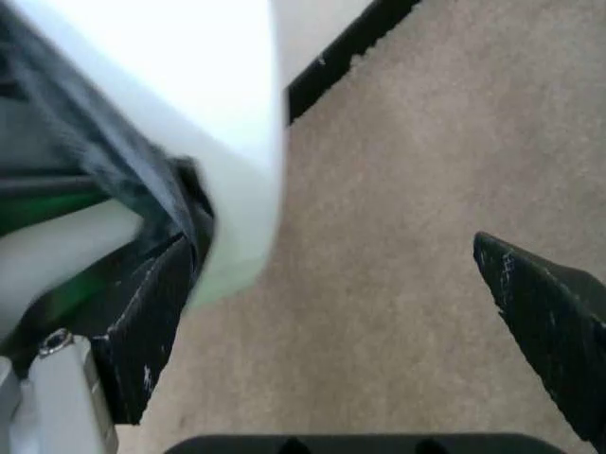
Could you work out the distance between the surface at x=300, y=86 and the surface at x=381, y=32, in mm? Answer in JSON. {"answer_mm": 150}
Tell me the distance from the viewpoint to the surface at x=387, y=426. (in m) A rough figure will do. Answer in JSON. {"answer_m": 0.34}
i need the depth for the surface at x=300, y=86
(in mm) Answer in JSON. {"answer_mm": 542}
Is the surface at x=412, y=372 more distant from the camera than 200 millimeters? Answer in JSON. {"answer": true}
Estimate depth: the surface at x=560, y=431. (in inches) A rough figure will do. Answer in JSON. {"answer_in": 10}
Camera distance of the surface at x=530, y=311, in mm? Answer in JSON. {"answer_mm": 88}
